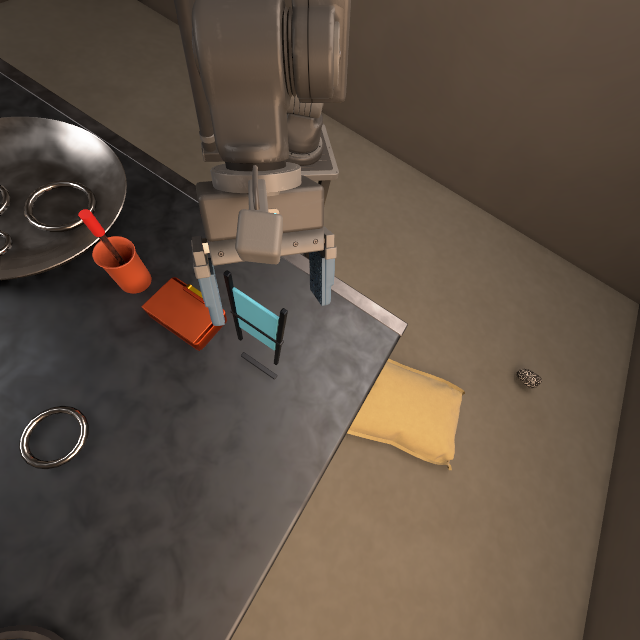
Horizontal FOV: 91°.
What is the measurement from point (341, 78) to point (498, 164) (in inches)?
83.68

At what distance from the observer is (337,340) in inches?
30.50

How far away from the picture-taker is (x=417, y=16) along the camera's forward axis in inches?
62.07

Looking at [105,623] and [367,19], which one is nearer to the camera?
[105,623]

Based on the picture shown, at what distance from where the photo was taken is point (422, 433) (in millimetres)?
1407

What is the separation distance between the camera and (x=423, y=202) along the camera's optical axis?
2.091 m

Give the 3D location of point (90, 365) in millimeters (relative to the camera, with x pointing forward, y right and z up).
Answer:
(660, -484, -96)

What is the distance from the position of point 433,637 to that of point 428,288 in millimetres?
1561

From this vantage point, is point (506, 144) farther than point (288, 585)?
Yes

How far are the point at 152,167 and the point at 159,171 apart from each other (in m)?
0.023

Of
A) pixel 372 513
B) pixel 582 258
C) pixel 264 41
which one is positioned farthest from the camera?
pixel 582 258

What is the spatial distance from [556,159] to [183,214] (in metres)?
1.971

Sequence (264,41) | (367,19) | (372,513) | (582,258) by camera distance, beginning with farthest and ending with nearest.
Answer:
(582,258)
(367,19)
(372,513)
(264,41)

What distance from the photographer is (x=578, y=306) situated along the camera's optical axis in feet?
6.478

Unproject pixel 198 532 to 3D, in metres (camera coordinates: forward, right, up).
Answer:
(0.584, -0.227, -0.397)

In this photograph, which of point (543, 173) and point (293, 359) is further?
point (543, 173)

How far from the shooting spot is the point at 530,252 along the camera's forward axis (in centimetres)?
208.2

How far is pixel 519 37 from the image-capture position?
1.438m

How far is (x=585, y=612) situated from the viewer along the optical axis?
1.336m

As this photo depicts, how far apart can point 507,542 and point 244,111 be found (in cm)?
185.6

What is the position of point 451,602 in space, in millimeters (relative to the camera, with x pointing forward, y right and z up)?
(1269, 534, -1147)

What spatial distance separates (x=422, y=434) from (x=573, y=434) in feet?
2.957

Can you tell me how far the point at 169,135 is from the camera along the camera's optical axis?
1.942 m
